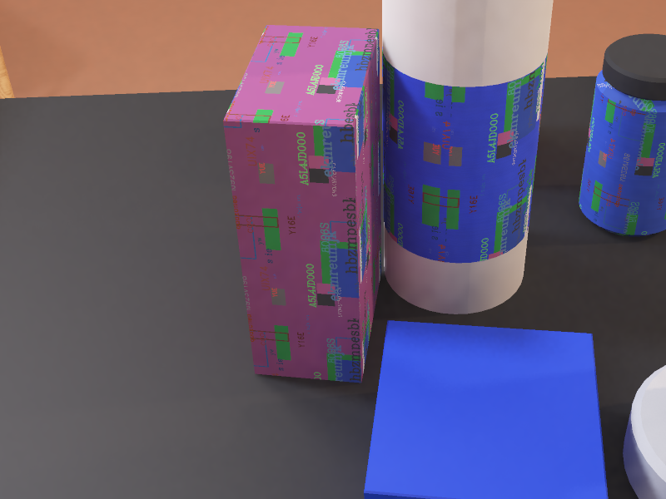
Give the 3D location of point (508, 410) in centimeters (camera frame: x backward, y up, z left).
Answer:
(-46.1, -7.5, -8.2)

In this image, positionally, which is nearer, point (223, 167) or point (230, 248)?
point (230, 248)

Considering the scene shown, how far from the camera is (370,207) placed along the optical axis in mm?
539

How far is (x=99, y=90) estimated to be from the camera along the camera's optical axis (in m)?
2.313

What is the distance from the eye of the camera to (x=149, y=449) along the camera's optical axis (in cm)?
52.1

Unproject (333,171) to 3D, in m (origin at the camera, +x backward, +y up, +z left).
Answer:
(-0.464, 0.037, 0.000)

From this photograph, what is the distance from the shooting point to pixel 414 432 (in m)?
0.453

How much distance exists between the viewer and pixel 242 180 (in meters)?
0.475

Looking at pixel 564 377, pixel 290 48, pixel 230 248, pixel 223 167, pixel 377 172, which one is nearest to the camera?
pixel 564 377

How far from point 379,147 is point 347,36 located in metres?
0.073

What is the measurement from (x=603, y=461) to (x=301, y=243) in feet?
0.577

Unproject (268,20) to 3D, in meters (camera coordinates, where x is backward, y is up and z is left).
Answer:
(-2.566, 0.596, 0.168)

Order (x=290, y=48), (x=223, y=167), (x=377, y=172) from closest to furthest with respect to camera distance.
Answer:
(x=290, y=48) < (x=377, y=172) < (x=223, y=167)

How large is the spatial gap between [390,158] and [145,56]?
1989mm

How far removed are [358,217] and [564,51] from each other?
2.016m

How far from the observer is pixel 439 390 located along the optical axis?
0.473 m

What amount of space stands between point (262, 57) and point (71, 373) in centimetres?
21.4

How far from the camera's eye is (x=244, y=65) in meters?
2.381

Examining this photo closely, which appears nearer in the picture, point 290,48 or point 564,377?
point 564,377

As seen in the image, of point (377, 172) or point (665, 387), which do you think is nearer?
point (665, 387)

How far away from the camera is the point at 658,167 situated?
1.980 ft

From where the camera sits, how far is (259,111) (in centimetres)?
45.9

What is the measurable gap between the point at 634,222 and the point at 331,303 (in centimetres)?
22.8
